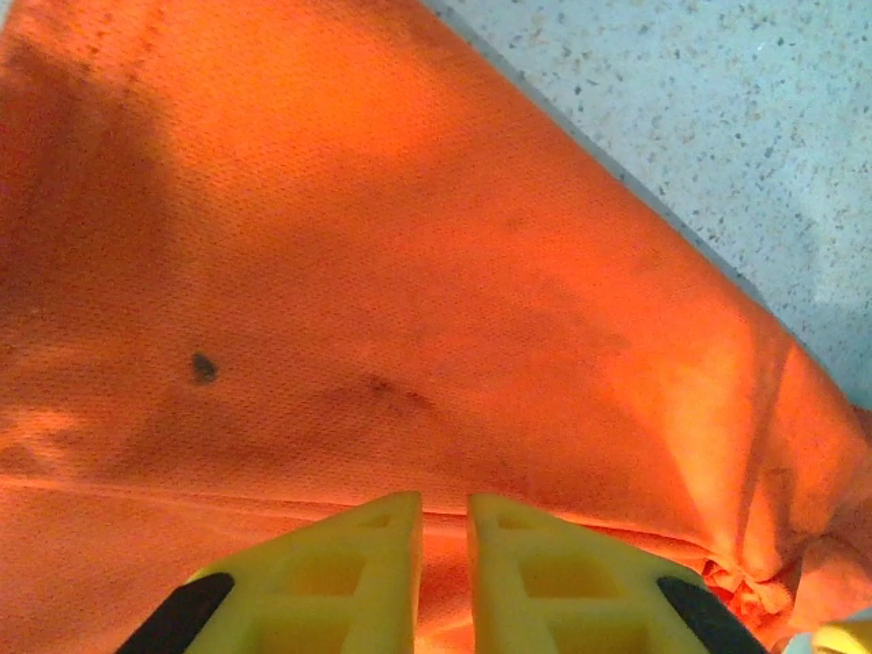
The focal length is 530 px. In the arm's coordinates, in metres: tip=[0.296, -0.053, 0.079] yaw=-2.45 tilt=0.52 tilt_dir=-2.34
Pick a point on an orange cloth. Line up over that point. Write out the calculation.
Orange cloth: at (301, 191)
Going straight down, the gripper lands at: (332, 376)
Gap right in the picture ≈ -0.002 m
Gap up in the picture ≈ 0.048 m
Picture right, in the arm's axes = (cos(yaw), sin(yaw)) = (cos(-2.45), sin(-2.45)) = (-0.770, -0.638)
Picture up, in the arm's axes = (-sin(yaw), cos(yaw)) = (0.638, -0.770)
Move = gap right · picture right + gap up · picture up = -0.002 · (-0.770, -0.638) + 0.048 · (0.638, -0.770) = (0.032, -0.036) m
Goal = tip + move = (0.296, -0.053) + (0.032, -0.036) = (0.328, -0.089) m
Length of the move = √(0.032² + (-0.036)²) = 0.048 m
Lined up before moving (within 0.02 m)? 0.048 ≥ 0.02, so no
